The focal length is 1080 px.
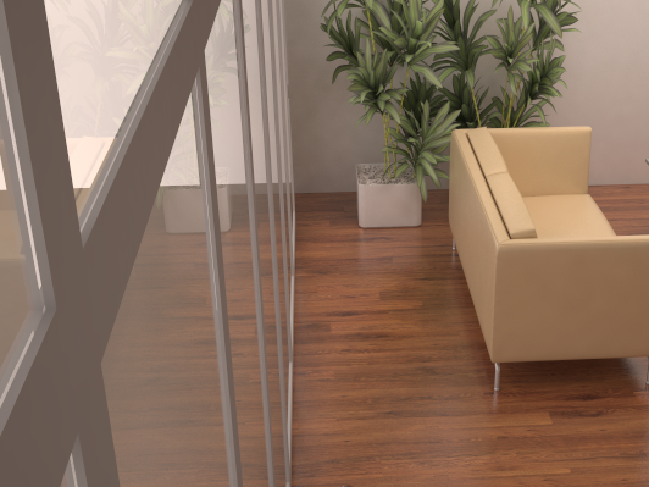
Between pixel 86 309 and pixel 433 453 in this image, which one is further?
pixel 433 453

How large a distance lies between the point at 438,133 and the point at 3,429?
6530 mm

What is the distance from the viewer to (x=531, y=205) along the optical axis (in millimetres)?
6486

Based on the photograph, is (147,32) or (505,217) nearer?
(147,32)

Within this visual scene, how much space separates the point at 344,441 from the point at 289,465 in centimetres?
45

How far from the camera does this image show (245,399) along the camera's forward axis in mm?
2413

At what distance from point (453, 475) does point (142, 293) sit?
12.4 ft

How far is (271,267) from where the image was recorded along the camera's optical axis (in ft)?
12.7

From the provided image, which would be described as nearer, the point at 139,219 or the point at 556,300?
the point at 139,219

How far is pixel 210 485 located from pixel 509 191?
4.12 metres

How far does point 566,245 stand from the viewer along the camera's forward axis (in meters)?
5.02

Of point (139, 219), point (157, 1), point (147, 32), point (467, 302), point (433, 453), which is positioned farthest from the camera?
point (467, 302)

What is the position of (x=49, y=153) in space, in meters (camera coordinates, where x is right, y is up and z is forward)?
(-0.18, 0.06, 0.74)

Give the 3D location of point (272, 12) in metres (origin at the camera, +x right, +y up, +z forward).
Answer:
(-0.22, 0.99, 4.80)

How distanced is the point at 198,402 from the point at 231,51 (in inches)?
44.1

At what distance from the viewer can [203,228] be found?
172cm

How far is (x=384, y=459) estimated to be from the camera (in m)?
4.82

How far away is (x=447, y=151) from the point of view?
783 cm

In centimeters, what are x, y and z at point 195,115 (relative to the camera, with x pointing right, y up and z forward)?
(-19, 19, 169)

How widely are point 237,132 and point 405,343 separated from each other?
11.3 feet

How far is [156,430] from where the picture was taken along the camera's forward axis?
1.16 m

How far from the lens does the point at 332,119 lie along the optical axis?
7724mm

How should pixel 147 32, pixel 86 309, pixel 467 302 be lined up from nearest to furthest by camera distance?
pixel 86 309 → pixel 147 32 → pixel 467 302
